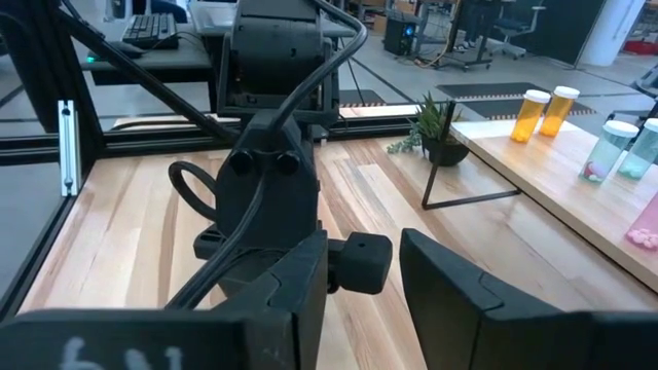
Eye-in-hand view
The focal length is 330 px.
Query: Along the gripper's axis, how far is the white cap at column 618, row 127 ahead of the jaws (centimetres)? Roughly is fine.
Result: roughly 23 centimetres
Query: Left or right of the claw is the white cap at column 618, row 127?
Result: right
